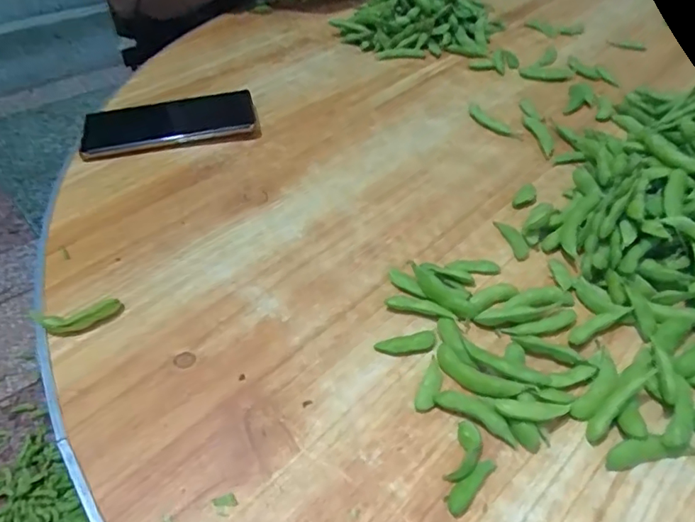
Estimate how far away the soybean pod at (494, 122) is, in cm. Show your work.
Edge pixels: (468, 105), (515, 136)
Physical span ≈ 5.6 cm
Span in the image = √((515 − 468)² + (136 − 105)²) = 56 px
Focal length ≈ 510 px
Depth = focal length × physical span ÷ span in the image = 510 × 5.6 ÷ 56 = 51.0 cm
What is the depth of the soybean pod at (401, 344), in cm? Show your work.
Edge pixels: (374, 349), (436, 336)
Physical span ≈ 4.1 cm
Span in the image = √((436 − 374)² + (349 − 336)²) = 63 px
Depth = focal length × physical span ÷ span in the image = 510 × 4.1 ÷ 63 = 33.2 cm
